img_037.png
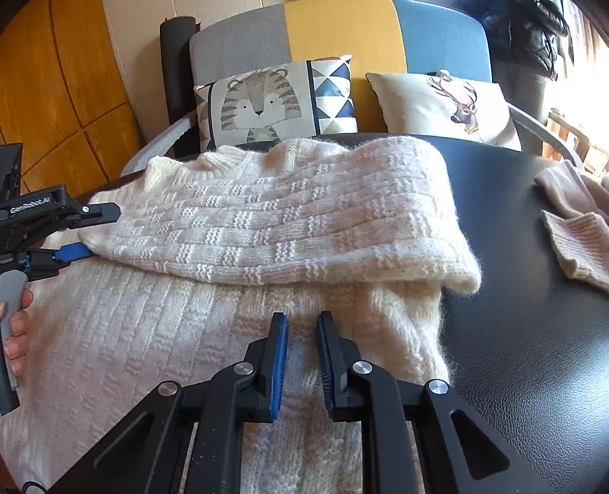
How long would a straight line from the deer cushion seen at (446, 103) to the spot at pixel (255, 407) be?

31.4 inches

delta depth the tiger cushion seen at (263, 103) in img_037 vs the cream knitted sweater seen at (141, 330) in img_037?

19.9 inches

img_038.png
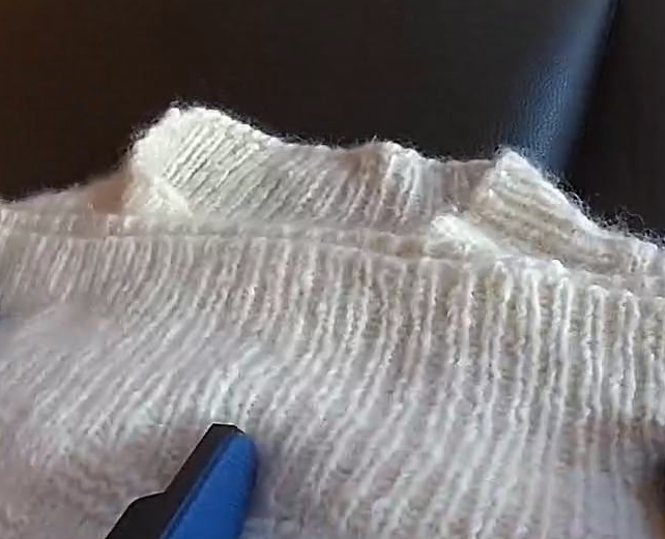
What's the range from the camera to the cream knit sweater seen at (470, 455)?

4.4 inches

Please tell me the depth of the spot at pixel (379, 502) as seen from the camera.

4.3 inches

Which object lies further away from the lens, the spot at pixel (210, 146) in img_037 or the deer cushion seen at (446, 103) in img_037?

the spot at pixel (210, 146) in img_037

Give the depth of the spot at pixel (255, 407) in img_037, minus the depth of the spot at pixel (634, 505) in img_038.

-1.4 inches

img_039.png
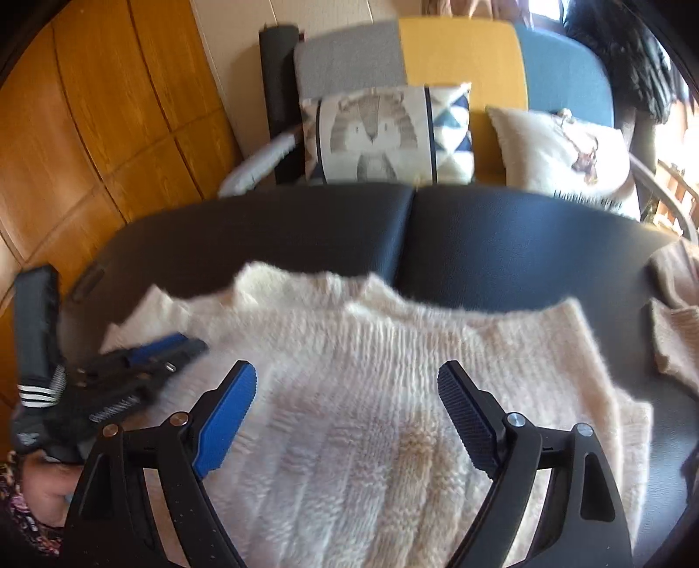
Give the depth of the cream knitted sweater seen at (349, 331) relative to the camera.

7.0 inches

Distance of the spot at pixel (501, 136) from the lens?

21.9 inches

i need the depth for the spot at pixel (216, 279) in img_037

5.6 inches

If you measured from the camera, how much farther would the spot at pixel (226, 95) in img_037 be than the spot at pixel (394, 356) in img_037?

21.3 inches

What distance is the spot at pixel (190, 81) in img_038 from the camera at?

11.7 inches

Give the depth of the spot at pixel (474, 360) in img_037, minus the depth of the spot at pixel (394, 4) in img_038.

-7.6 inches

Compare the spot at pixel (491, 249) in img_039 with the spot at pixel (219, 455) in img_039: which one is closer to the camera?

the spot at pixel (219, 455) in img_039

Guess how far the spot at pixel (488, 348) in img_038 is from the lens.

5.0 inches

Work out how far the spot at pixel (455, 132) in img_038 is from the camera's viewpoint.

8.9 inches

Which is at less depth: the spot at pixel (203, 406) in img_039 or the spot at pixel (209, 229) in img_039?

the spot at pixel (203, 406) in img_039

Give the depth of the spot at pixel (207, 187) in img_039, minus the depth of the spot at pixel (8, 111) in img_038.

28.3 inches

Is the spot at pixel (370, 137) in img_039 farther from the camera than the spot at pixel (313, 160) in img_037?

yes

